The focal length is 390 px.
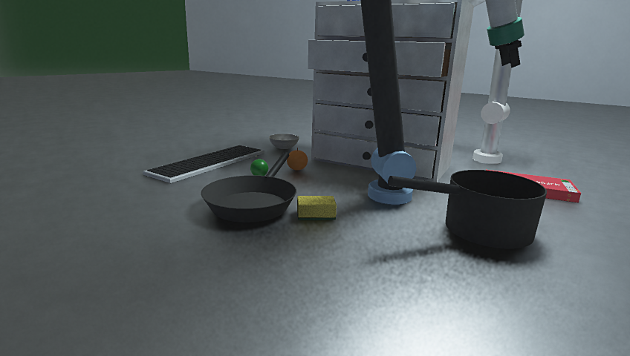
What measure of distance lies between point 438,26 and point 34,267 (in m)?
1.11

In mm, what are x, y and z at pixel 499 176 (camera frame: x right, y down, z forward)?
(460, -5, 961)

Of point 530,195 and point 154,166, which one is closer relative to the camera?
point 530,195

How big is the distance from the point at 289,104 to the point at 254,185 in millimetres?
1791

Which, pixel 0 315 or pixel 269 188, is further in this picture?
pixel 269 188

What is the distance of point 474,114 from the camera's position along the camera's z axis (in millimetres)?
2590

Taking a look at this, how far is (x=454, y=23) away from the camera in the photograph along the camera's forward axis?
1.11 metres

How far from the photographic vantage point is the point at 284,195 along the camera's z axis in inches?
41.00

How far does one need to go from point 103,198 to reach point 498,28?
1.10 m

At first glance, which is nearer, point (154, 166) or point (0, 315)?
point (0, 315)

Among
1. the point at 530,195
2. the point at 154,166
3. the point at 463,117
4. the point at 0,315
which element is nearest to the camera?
the point at 0,315

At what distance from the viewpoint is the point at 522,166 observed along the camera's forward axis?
4.688 feet

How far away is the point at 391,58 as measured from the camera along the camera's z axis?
931mm

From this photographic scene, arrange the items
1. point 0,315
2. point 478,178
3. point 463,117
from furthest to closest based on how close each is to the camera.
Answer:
1. point 463,117
2. point 478,178
3. point 0,315

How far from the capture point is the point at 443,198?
1094mm

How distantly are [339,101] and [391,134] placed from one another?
0.36 m

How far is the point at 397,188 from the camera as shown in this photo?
1045mm

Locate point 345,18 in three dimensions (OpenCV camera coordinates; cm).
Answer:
(9.7, -50.4, 121.3)

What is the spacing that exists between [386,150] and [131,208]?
663 mm

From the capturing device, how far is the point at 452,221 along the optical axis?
88.4cm

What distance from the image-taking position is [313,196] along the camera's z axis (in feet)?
3.16

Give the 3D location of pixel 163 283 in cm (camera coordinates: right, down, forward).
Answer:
(-26.1, 18.3, 66.6)

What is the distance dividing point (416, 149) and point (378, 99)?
1.027ft
